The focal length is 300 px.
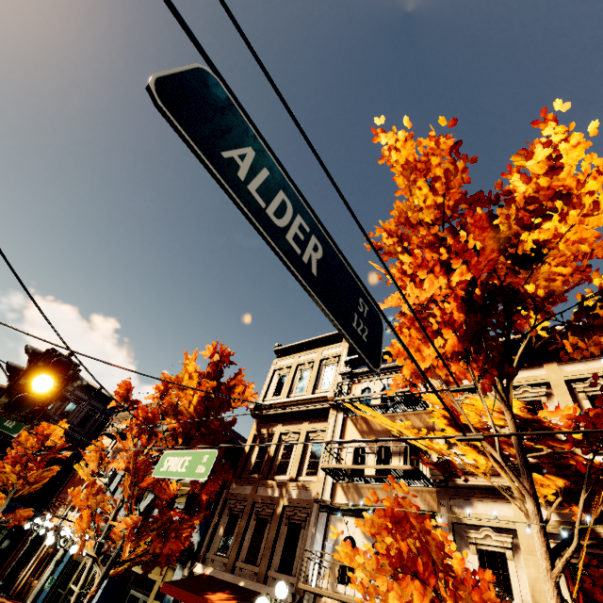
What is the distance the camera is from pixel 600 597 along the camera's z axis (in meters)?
4.88

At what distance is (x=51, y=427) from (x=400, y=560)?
24.4 metres

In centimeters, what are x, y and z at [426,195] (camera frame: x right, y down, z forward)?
(228, -193, 550)

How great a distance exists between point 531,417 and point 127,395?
13699 millimetres

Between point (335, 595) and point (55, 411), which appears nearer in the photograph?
point (335, 595)

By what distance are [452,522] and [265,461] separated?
8.34 meters

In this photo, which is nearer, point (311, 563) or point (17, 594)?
point (311, 563)

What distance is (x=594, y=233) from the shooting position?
460cm

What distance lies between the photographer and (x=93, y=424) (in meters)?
29.0

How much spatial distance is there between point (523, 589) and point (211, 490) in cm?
946

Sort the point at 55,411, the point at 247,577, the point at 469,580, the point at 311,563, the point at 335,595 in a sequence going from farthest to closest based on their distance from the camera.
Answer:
the point at 55,411
the point at 247,577
the point at 311,563
the point at 335,595
the point at 469,580

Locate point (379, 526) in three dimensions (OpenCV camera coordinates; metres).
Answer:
(1.10, 3.18, 4.27)

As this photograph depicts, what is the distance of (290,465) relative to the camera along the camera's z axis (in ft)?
42.0

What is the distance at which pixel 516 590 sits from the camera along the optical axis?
6.48m

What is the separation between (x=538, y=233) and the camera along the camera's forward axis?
16.0ft

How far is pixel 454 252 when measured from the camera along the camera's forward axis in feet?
15.3

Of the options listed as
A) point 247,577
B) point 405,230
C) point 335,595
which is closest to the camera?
point 405,230

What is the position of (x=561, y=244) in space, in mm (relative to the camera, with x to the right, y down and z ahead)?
(4126, -906, 4793)

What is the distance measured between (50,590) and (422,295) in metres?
23.3

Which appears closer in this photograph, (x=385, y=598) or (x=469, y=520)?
(x=385, y=598)

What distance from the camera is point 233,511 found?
1253cm

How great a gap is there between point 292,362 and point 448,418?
10.3 meters

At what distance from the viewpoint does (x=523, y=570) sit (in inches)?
261
